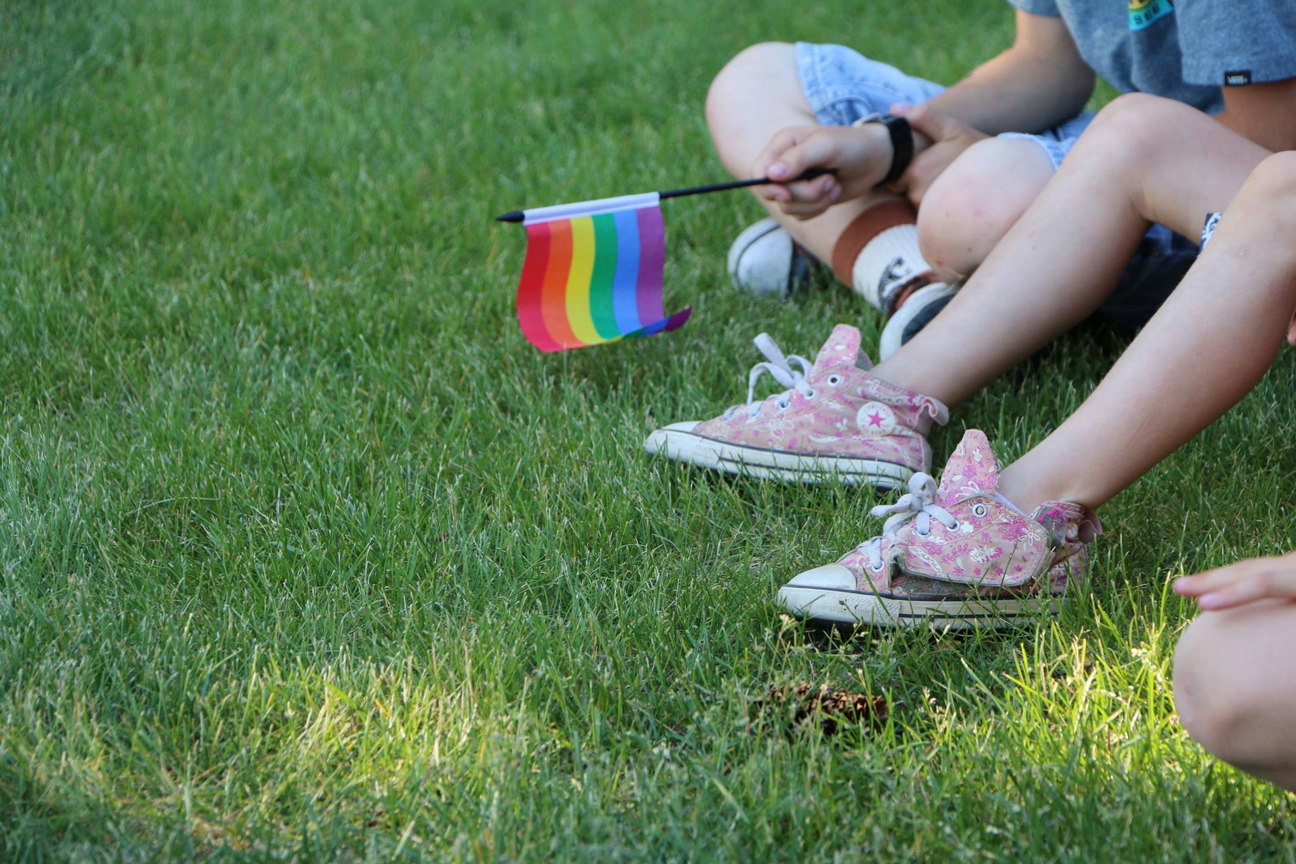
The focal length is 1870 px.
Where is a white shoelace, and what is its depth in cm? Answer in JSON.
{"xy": [907, 512], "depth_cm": 126.9}
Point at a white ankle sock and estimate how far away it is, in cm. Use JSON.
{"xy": [888, 266], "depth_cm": 161.3}
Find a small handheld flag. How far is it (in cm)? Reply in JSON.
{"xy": [598, 269], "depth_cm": 154.6}
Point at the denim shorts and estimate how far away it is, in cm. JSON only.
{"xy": [886, 85], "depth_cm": 174.5}
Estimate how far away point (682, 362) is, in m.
1.604
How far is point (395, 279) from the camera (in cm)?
177.0
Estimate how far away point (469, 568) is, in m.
1.306
